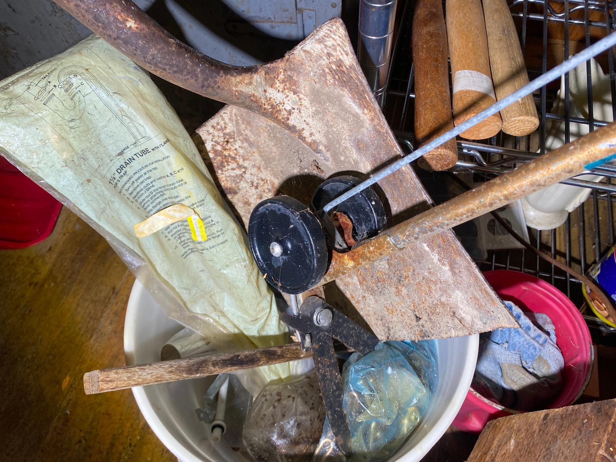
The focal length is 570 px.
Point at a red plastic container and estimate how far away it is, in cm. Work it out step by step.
Position in the image: (565, 340)
Edge pixels: (480, 431), (560, 291)
Size in the image = √((560 − 480)² + (431 − 291)²) = 161 px
True size ≈ 17.6 cm
Distance from the camera = focal length × true size ÷ size in the image = 570 × 17.6 ÷ 161 = 62.3 cm
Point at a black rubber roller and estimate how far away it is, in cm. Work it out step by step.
Position in the image: (287, 244)
Edge pixels: (269, 200), (306, 289)
Size in the image = √((306 − 269)² + (289 − 200)²) = 96 px
True size ≈ 7.5 cm
Distance from the camera = focal length × true size ÷ size in the image = 570 × 7.5 ÷ 96 = 44.5 cm
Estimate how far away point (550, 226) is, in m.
0.751
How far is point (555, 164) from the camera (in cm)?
31.5
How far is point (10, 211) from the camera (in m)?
0.798
